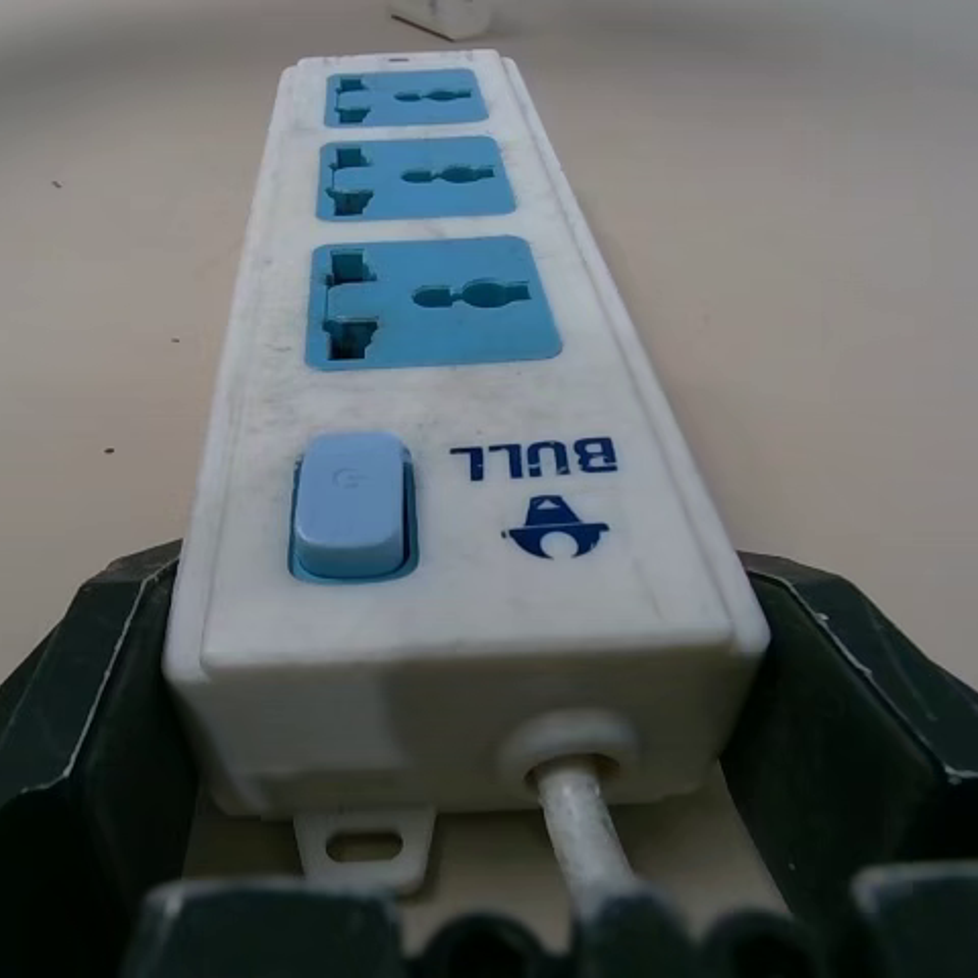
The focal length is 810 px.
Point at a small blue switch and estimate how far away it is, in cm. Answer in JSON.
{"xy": [347, 520], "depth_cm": 7.7}
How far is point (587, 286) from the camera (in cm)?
11.3
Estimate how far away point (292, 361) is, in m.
0.103
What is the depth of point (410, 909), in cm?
8.9
